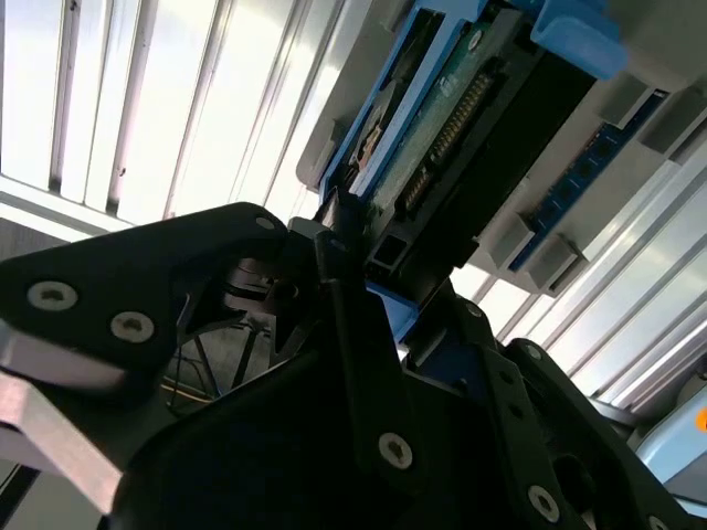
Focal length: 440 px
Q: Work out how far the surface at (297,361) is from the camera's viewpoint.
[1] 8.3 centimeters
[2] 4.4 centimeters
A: 1
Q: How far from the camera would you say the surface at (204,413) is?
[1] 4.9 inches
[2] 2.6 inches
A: 2
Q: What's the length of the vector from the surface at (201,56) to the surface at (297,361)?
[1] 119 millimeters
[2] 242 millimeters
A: 2
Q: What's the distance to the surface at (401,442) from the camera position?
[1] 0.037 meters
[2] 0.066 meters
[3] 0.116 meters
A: 2
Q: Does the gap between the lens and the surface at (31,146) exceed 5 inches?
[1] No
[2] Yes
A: 2
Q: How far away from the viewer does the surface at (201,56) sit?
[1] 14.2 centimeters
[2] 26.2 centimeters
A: 2
